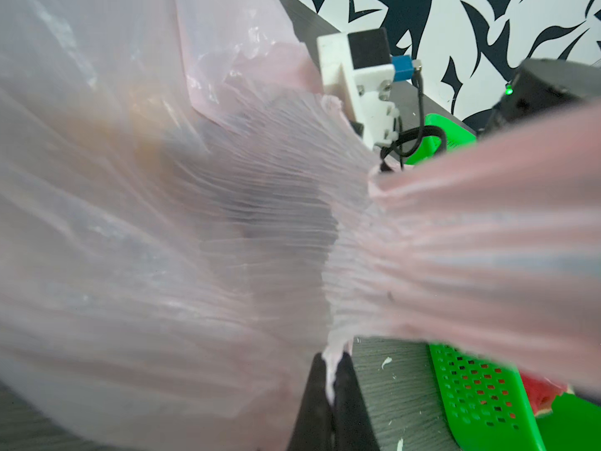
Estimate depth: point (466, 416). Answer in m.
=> 0.247
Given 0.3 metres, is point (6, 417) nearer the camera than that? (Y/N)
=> Y
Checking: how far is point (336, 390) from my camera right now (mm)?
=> 78
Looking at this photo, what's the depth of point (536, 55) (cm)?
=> 63.5
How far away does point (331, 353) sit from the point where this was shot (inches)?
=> 3.8
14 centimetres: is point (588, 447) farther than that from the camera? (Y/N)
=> Y
